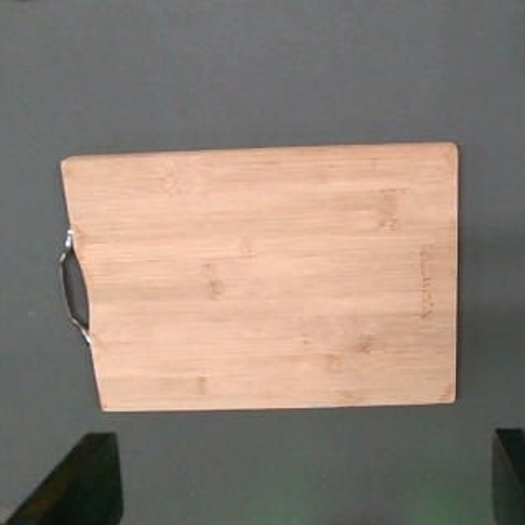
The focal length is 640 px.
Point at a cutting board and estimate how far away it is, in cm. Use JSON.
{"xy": [260, 275], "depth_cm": 55.4}
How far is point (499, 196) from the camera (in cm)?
54.6
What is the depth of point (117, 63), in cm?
51.9
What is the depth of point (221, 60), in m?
0.518
